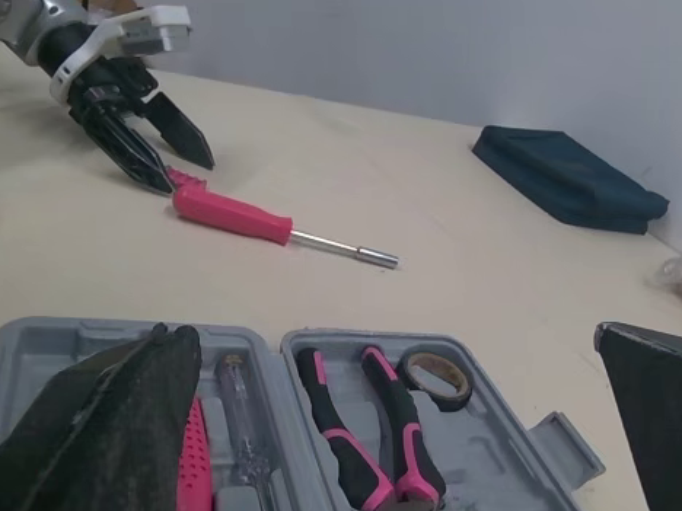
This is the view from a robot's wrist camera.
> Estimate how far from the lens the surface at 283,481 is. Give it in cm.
23.5
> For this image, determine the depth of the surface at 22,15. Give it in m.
0.441
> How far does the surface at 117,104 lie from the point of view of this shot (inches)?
17.8
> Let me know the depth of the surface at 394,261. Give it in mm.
465
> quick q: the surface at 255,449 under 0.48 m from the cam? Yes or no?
Yes
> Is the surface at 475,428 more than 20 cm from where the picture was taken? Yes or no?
Yes
